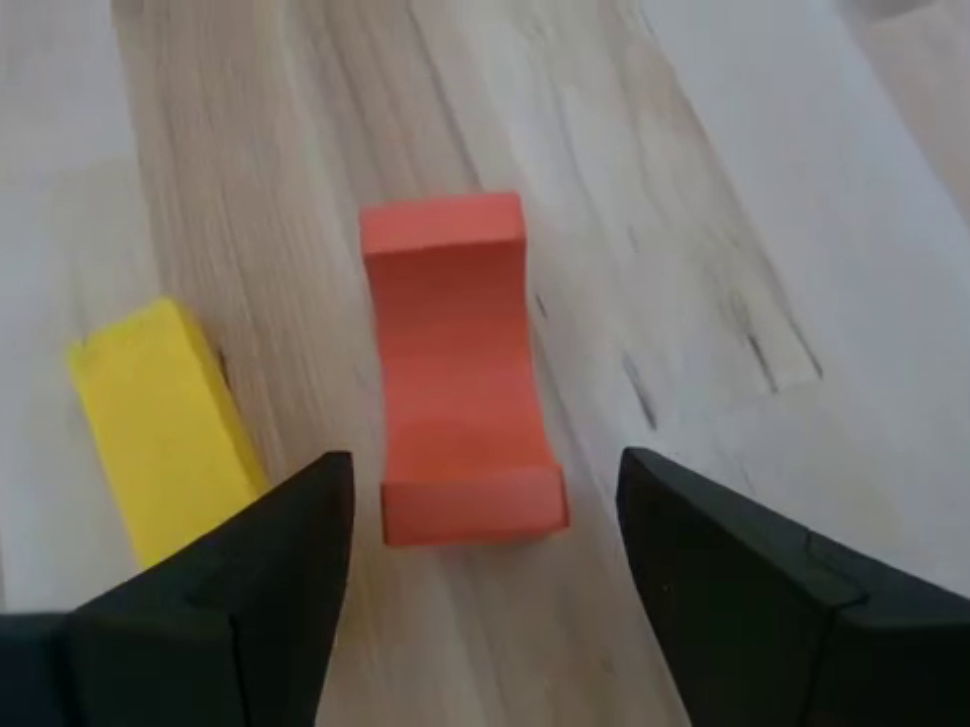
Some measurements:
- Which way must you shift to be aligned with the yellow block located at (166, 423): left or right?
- Left, that's it.
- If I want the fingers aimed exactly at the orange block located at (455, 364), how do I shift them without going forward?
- Go 5mm left and 10mm up.
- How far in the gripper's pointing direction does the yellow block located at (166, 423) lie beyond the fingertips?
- I'd say 17mm.
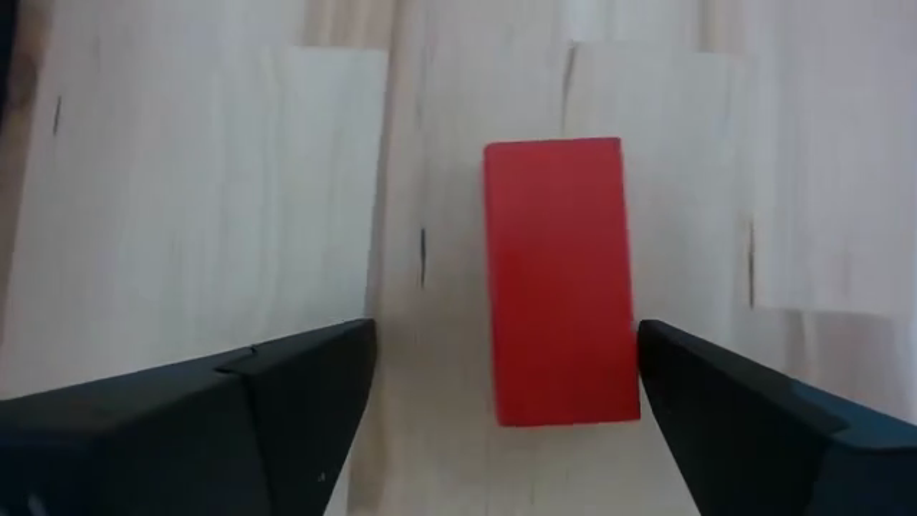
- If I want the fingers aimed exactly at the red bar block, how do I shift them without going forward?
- Go 9mm right and 20mm up.
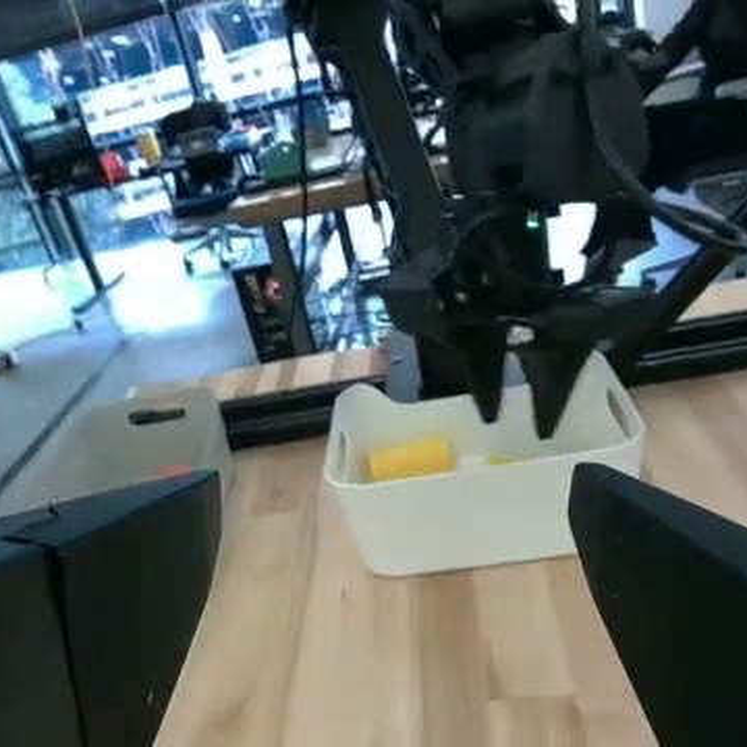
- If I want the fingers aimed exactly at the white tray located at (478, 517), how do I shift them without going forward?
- Go 81mm right and 169mm down.
